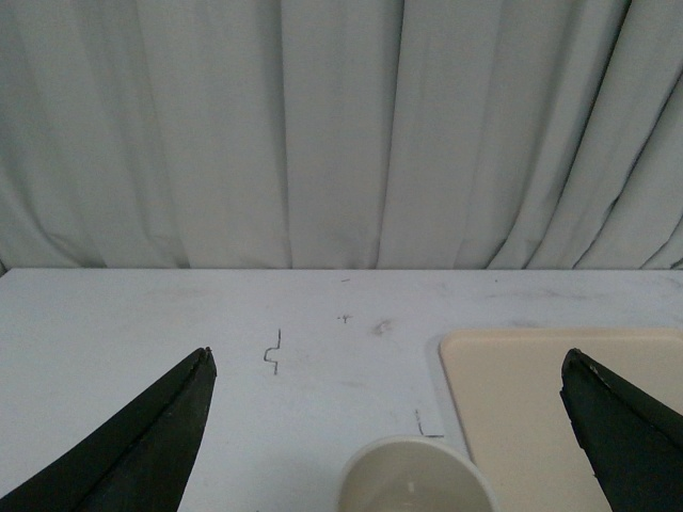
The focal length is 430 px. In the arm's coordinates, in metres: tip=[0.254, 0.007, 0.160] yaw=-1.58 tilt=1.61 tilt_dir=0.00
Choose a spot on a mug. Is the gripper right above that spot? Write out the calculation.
Mug: at (401, 474)
Spot straight below the gripper: below the picture
Offset right in the picture ≈ 0.039 m
Offset up in the picture ≈ 0.110 m
Picture right, in the arm's axes = (cos(yaw), sin(yaw)) = (cos(-1.58), sin(-1.58)) = (-0.009, -1.000)
Picture up, in the arm's axes = (-sin(yaw), cos(yaw)) = (1.000, -0.009)
Move = offset right × picture right + offset up × picture up = 0.039 × (-0.009, -1.000) + 0.110 × (1.000, -0.009) = (0.110, -0.040) m
New position = tip + move = (0.254, 0.007) + (0.110, -0.040) = (0.364, -0.033) m
Length of the move = √(0.110² + (-0.040)²) = 0.117 m
Lined up (within 0.02 m)? 0.117 ≥ 0.02, so no
